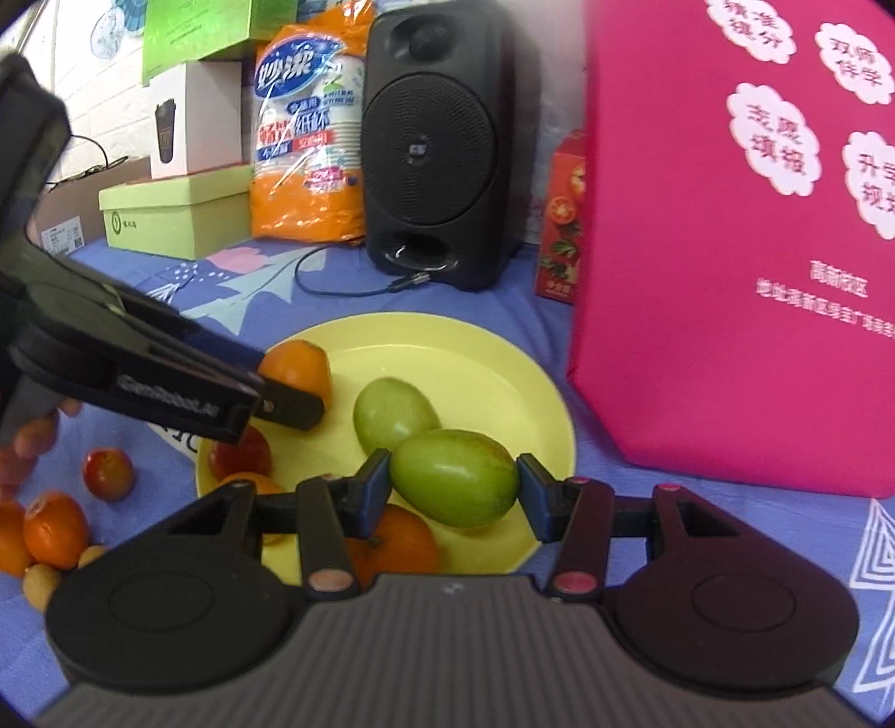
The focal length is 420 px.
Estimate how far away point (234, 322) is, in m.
0.29
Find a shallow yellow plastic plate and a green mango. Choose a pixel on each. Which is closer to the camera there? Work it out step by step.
Shallow yellow plastic plate: at (483, 385), depth ≈ 23.5 cm
Green mango: at (458, 476), depth ≈ 12.2 cm
Comparison: 12.2 < 23.5
Answer: green mango
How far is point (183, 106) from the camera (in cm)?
35.4
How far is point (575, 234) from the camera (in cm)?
28.2
